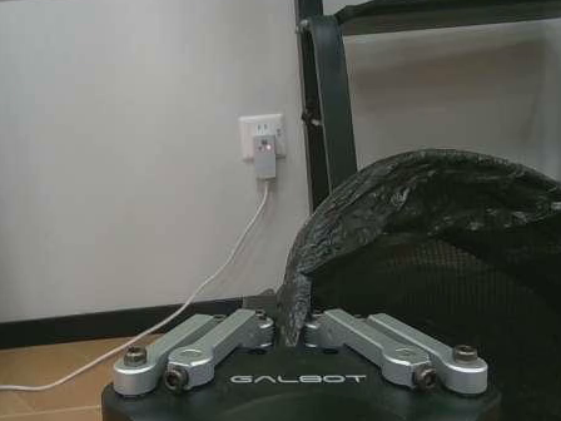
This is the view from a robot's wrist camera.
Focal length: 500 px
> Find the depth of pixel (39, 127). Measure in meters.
Approx. 0.927 m.
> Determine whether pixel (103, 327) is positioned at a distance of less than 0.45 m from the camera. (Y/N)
N.
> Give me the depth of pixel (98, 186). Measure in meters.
Approx. 0.967 m.
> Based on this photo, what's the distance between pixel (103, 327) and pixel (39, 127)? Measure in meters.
Approx. 0.430 m.
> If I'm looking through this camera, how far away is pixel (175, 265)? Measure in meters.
Approx. 1.021 m.
